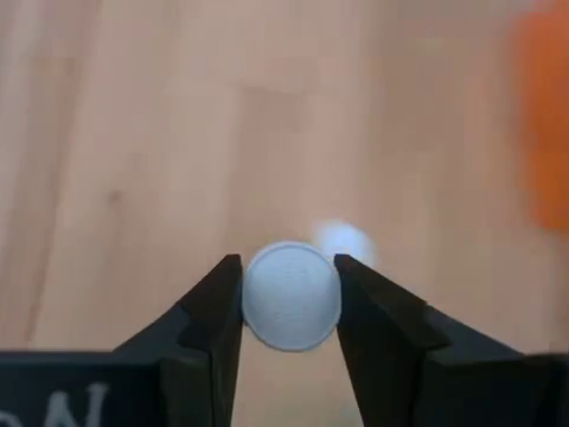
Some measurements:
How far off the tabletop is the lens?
The lens's height over the tabletop is 0.223 m.

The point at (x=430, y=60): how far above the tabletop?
Relative to the tabletop, the height of the point at (x=430, y=60) is 0.000 m.

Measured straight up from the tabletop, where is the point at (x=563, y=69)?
Measured up from the tabletop, the point at (x=563, y=69) is at 0.019 m.

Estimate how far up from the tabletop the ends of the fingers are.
The tool tip's height over the tabletop is 0.116 m.

